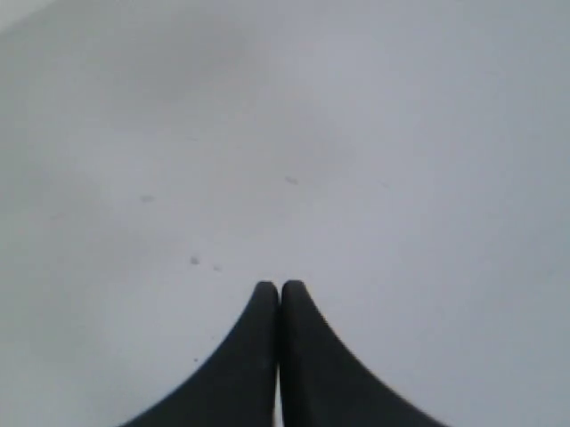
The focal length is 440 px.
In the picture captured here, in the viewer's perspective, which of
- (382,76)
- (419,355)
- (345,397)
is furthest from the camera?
(382,76)

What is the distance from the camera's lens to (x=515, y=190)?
0.447m

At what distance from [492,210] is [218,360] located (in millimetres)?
423

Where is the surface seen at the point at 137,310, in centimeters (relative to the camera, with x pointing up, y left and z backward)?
(-11.6, 14.7, -44.4)

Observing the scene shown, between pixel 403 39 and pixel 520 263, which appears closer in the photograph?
pixel 520 263

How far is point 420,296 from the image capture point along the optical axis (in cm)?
42.3

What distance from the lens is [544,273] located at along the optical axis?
0.421 metres

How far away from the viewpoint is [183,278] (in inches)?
17.50

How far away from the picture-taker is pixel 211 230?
456 mm

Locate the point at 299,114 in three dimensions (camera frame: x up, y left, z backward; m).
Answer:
(0.091, -0.018, -0.489)

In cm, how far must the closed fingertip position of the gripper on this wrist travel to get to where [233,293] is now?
32.7

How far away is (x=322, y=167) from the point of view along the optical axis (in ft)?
1.532

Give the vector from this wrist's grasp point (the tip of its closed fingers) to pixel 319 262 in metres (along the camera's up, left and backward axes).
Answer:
(-0.035, -0.036, -0.318)

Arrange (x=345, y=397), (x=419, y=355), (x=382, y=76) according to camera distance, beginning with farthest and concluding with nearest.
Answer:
(x=382, y=76)
(x=419, y=355)
(x=345, y=397)

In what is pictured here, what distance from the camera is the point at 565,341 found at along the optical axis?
402mm

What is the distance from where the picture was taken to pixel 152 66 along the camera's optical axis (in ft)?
1.712

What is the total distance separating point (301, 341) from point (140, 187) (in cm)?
42.5

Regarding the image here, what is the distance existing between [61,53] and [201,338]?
37.9cm

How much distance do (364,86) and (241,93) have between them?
13.9 cm

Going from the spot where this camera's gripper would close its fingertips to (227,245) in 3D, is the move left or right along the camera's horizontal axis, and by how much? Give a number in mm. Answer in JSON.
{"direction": "left", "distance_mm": 57}

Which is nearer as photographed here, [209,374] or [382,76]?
[209,374]

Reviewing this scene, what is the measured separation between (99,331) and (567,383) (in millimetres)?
442

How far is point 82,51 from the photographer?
0.535m

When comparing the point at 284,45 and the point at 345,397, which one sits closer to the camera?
the point at 345,397

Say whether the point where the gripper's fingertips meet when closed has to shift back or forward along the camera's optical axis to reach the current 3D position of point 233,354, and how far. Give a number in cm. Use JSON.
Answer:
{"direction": "back", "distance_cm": 3.9}

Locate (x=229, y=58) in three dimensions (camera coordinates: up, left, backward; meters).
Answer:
(0.163, 0.064, -0.519)

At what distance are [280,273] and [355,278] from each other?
0.243ft
